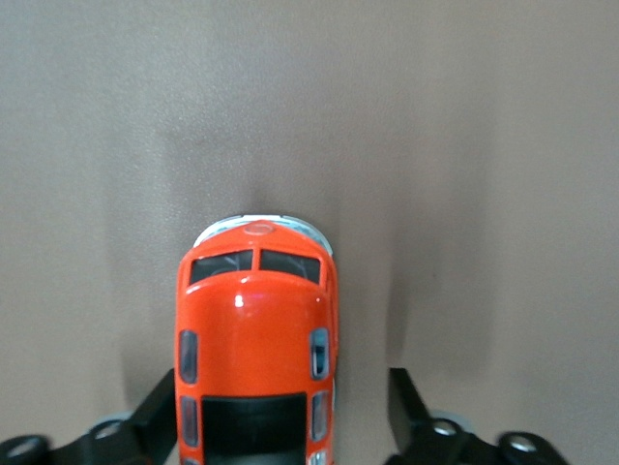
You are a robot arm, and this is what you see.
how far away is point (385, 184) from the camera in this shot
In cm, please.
~14.6cm
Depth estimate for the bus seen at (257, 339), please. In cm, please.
~10.0cm
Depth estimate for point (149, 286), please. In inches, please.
~5.6in
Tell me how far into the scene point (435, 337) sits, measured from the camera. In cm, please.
~15.5cm
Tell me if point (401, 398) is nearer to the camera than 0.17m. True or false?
true
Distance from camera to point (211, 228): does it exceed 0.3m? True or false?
false
